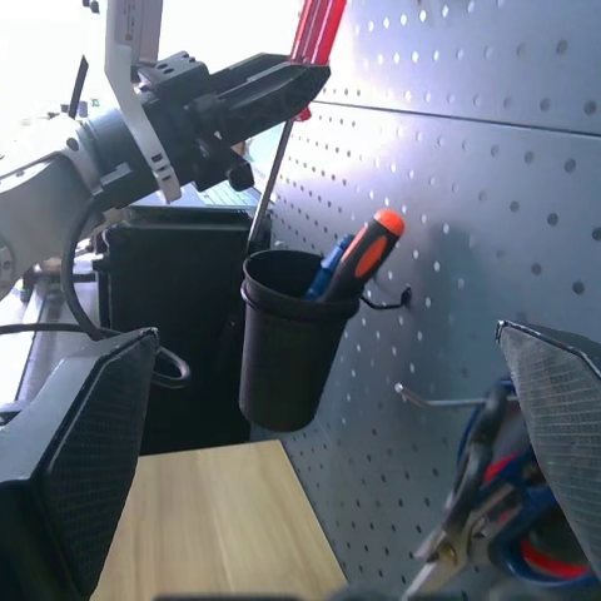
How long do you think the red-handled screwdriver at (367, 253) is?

My estimate is 0.068 m.

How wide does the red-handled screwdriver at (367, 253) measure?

Just about 0.023 m.

